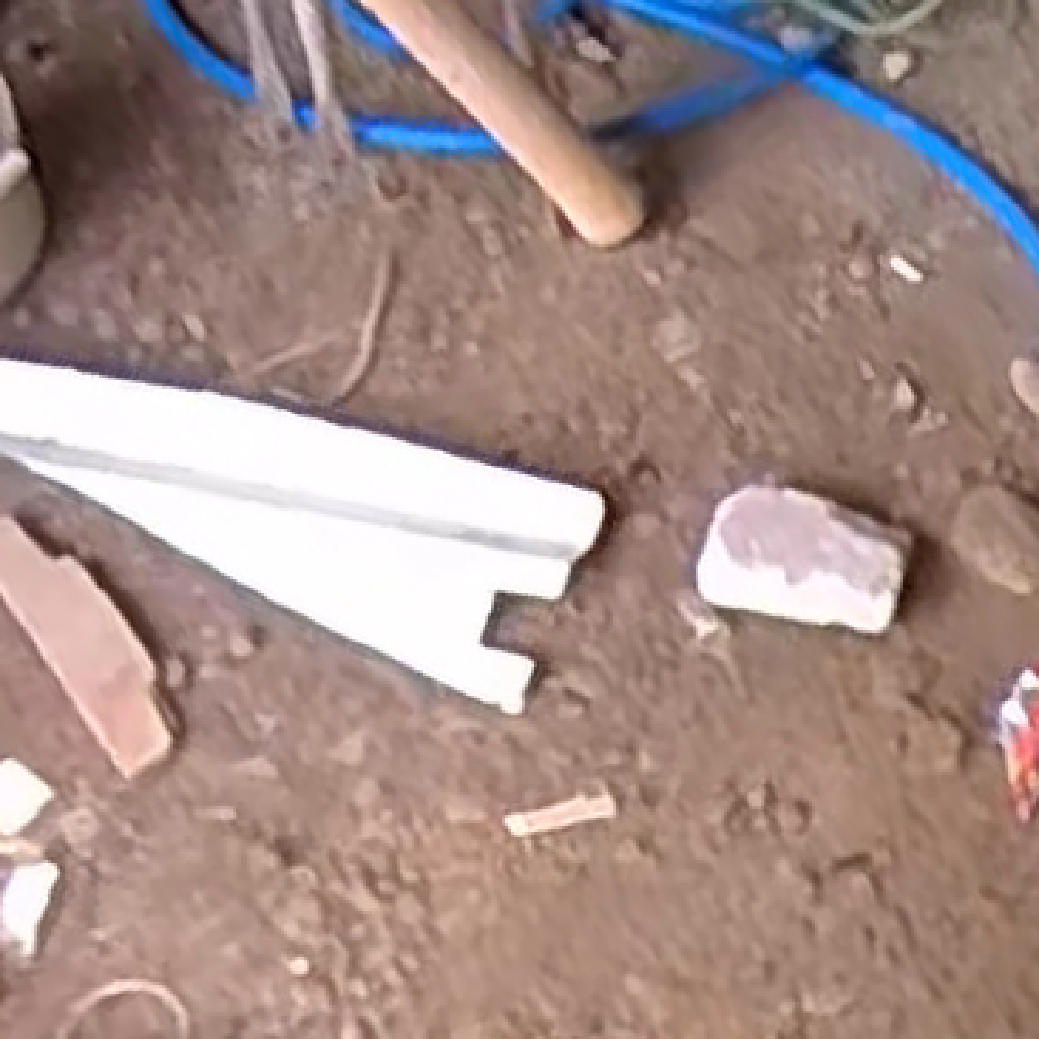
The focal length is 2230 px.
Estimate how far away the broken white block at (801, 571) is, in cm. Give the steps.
Edges: (703, 541), (908, 576)
Physical size ~ 15.5 cm
Size in pixels = sqrt((908 - 703)**2 + (576 - 541)**2) = 208 px
Distance from the camera = focal length * physical size / size in pixels = 2230 * 15.5 / 208 = 166.2 cm
